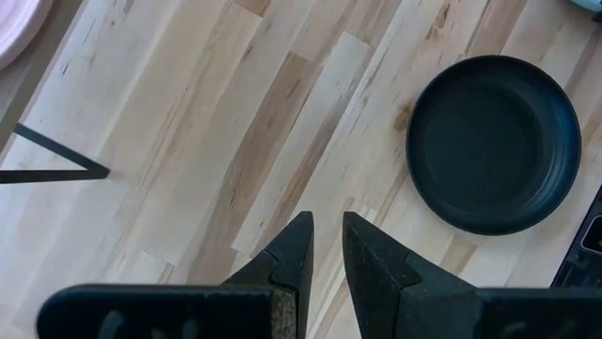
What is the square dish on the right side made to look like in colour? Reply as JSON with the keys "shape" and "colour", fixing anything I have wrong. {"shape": "round, not square", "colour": "very dark, close to black"}
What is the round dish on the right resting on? It is resting on a wooden surface with a striped plank pattern.
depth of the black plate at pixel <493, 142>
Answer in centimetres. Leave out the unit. 35.2
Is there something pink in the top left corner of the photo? Yes, part of a pink rounded object shows in the top left corner.
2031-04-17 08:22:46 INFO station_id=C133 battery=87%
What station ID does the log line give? C133
